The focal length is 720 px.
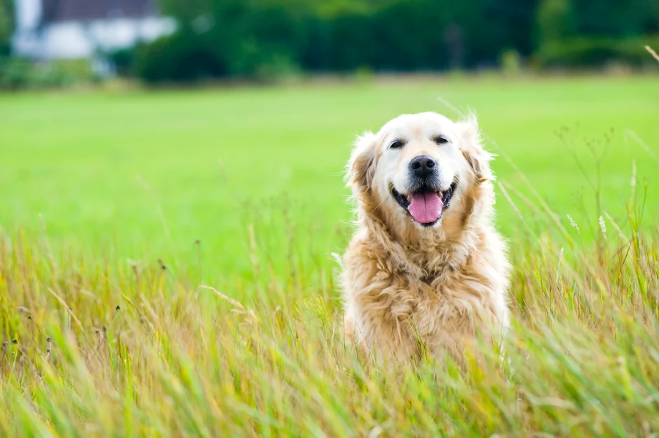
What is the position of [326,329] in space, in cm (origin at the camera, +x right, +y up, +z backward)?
(-1, -51, -332)

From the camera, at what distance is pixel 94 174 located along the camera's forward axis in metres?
17.6

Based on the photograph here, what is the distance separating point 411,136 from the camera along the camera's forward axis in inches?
159

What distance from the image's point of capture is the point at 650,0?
6594 cm

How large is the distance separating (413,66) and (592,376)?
71.2 meters

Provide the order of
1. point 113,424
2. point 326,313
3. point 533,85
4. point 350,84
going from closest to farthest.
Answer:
point 113,424 → point 326,313 → point 533,85 → point 350,84

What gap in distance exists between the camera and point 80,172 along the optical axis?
18.1 metres

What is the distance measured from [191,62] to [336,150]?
1961 inches

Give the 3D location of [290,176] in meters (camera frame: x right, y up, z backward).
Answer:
(-0.87, 0.95, -16.11)

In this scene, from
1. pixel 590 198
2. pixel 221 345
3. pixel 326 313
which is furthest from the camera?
pixel 590 198

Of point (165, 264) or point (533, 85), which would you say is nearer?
point (165, 264)

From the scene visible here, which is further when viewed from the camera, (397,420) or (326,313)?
(326,313)

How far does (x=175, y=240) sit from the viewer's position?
9828mm

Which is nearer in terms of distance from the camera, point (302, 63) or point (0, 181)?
point (0, 181)

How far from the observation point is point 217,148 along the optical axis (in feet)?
75.0

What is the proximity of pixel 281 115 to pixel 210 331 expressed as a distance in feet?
106

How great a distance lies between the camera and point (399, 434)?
7.64 ft

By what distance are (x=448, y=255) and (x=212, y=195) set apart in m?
11.1

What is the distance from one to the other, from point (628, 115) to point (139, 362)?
2283 cm

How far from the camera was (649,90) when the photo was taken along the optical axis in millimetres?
35812

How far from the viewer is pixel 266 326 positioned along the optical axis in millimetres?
3223

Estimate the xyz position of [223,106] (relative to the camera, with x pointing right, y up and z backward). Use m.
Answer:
(-6.13, 6.48, -41.72)

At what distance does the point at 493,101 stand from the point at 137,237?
29.3 m
